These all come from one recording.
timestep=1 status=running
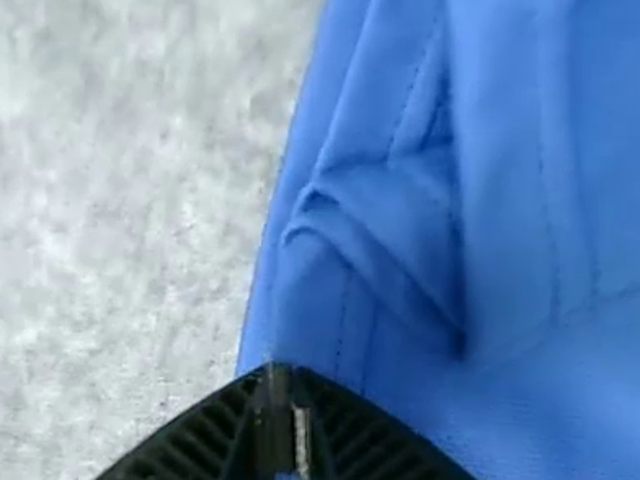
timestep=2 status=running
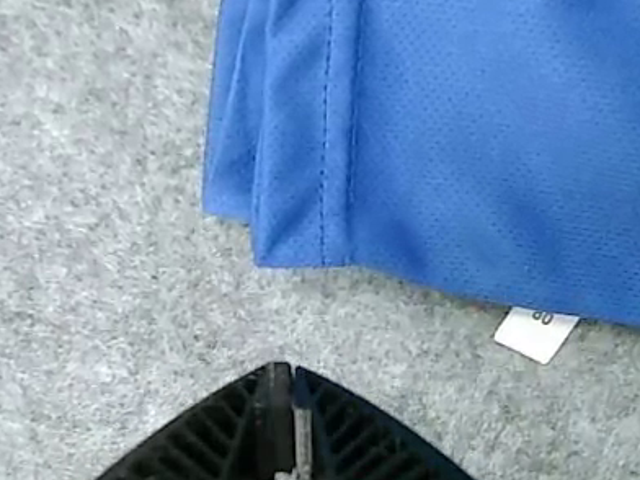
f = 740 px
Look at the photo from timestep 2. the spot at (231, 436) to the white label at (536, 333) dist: 3 inches
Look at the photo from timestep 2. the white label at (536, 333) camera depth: 6 inches
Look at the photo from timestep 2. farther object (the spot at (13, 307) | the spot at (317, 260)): The spot at (13, 307)
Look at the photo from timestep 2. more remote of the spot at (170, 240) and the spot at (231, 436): The spot at (170, 240)
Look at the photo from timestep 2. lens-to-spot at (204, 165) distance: 6 inches
